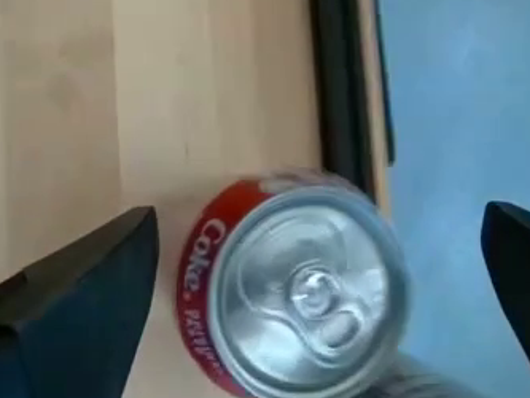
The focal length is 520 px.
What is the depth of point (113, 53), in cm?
23.3
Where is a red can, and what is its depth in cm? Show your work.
Pixel: (293, 280)
Edge pixels: (177, 289), (406, 289)
Apparent size = 406 − 177 = 229 px
True size ≈ 5.7 cm
Depth = focal length × true size ÷ apparent size = 520 × 5.7 ÷ 229 = 12.9 cm
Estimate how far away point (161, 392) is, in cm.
22.9
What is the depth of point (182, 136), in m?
0.240
